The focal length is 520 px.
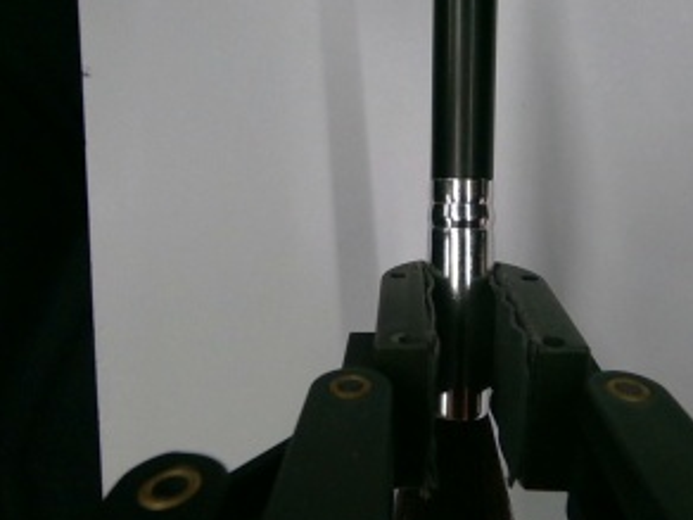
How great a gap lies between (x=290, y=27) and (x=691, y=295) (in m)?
0.163

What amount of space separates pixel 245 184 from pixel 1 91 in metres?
0.186

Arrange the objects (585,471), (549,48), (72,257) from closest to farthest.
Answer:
(585,471) → (549,48) → (72,257)

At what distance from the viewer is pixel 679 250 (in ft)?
0.508

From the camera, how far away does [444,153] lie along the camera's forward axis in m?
0.088

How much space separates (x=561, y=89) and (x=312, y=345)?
0.393ft

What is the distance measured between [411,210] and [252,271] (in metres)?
0.056

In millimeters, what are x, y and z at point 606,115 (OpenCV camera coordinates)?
(88, -49, 165)

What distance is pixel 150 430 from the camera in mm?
171

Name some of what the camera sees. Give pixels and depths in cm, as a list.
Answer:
- brush [461,160]: 8.7 cm

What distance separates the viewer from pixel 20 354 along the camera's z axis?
26.5cm

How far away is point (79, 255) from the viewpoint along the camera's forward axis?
0.279 metres

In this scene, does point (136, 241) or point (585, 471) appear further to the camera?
point (136, 241)

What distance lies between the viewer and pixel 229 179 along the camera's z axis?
0.594 feet

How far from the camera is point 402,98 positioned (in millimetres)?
176

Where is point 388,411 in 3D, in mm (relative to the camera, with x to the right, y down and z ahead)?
(5, 19, 63)

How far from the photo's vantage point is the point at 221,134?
0.184 metres
